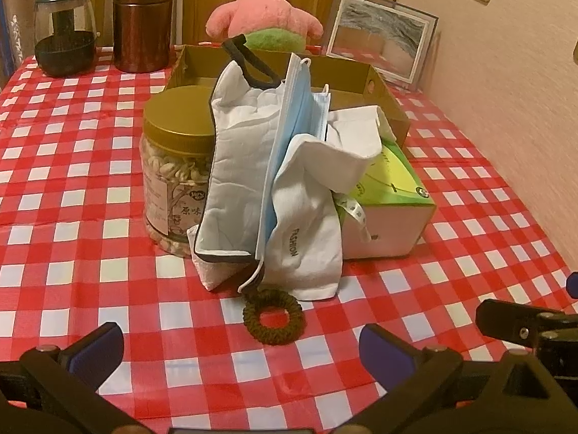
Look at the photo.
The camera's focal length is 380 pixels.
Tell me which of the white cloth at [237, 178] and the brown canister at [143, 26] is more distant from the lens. brown canister
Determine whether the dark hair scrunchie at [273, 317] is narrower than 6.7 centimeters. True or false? True
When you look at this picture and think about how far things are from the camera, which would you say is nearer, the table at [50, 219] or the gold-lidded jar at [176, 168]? gold-lidded jar
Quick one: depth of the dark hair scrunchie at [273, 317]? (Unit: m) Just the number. 0.323
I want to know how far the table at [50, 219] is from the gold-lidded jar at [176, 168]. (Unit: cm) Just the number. 18.3
